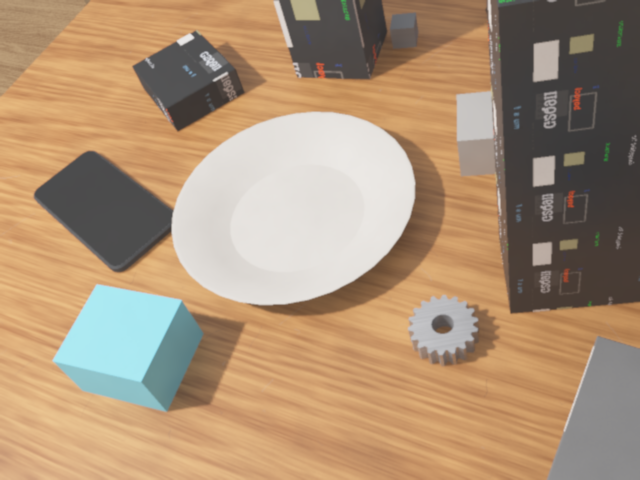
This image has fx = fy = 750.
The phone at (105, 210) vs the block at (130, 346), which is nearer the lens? That would be the block.
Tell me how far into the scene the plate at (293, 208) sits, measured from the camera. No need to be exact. Its depth is about 0.59 m.
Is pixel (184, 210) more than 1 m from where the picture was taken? No.
